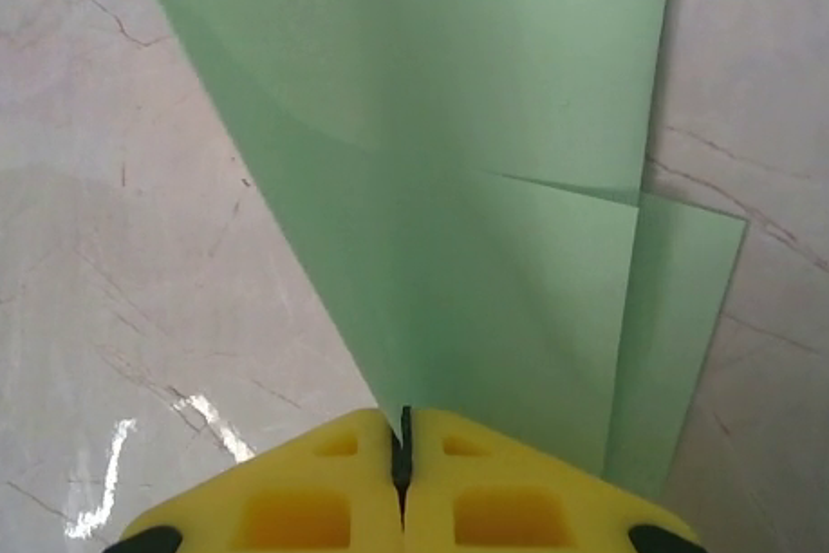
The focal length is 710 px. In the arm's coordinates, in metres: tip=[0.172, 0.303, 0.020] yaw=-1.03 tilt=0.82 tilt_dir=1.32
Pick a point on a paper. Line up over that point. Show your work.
Paper: at (687, 243)
Going straight down, the gripper lands at: (449, 431)
Error right in the image ≈ 0.035 m
Error up in the image ≈ 0.027 m
Image right, in the arm's axes = (cos(yaw), sin(yaw)) = (cos(-1.03), sin(-1.03)) = (0.515, -0.857)
Image up, in the arm's axes = (-sin(yaw), cos(yaw)) = (0.857, 0.515)
Move = error right × image right + error up × image up = 0.035 × (0.515, -0.857) + 0.027 × (0.857, 0.515) = (0.041, -0.016) m
Goal = tip + move = (0.172, 0.303) + (0.041, -0.016) = (0.213, 0.287) m
Length of the move = √(0.041² + (-0.016)²) = 0.044 m
Lined up already (within 0.02 m)? 0.044 ≥ 0.02, so no
